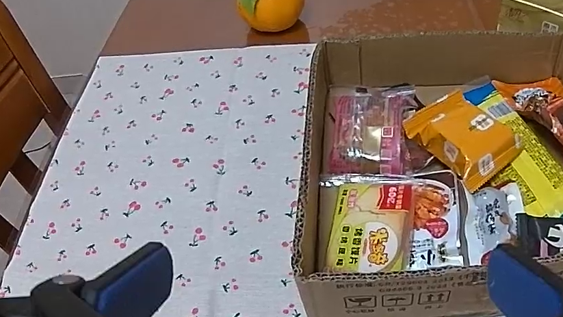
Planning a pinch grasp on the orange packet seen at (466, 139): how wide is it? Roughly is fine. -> Around 56 mm.
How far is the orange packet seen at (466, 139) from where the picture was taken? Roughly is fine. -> Around 394 mm.
